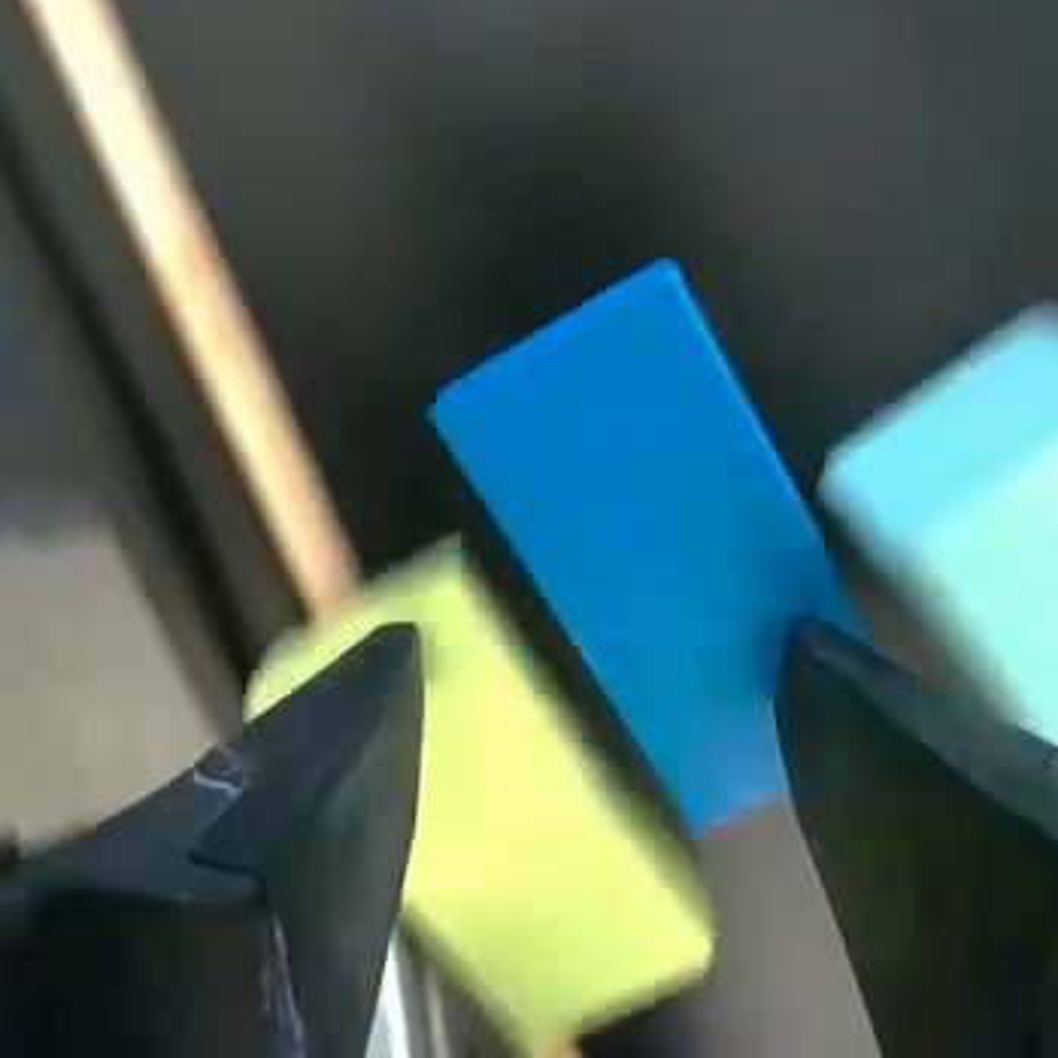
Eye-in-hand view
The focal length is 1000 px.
Not the length, the width: how wide is the blue block at (x=604, y=438) (millimeters)?
28 mm.
Say how far the light-blue block at (x=1050, y=492) is from the blue block at (x=604, y=438). I need it in millimeters.
41 mm.
